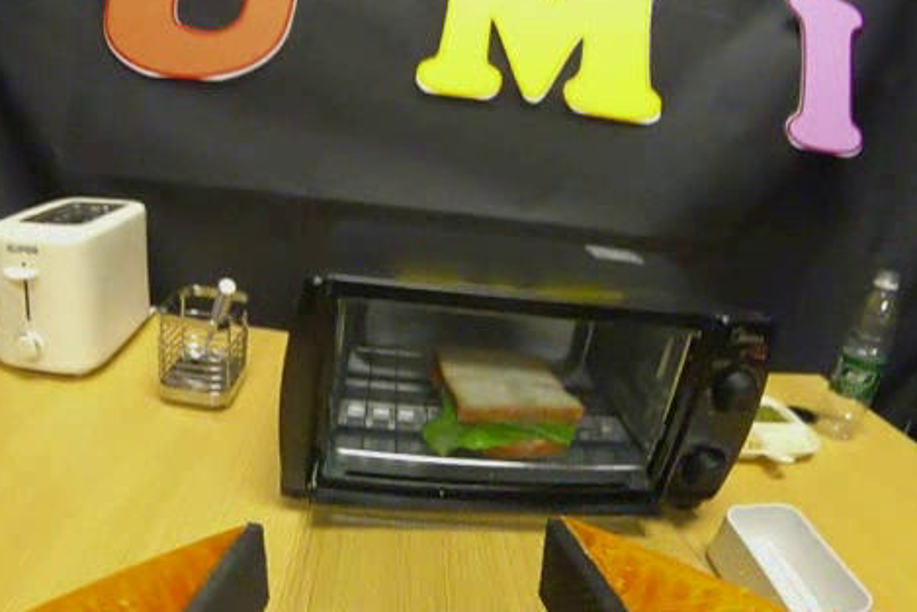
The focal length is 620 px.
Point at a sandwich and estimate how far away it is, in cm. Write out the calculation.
Pixel: (509, 415)
Edges: (444, 400), (583, 409)
Size in pixels = √((583 - 444)² + (409 - 400)²) = 139 px
Physical size ≈ 10.3 cm
Depth = focal length × physical size / size in pixels = 620 × 10.3 / 139 = 45.9 cm
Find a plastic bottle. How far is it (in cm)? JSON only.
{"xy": [873, 333], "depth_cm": 54.5}
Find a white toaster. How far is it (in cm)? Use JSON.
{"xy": [65, 249], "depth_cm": 50.9}
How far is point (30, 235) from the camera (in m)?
0.502
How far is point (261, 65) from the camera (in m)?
0.767
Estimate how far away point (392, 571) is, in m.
0.360
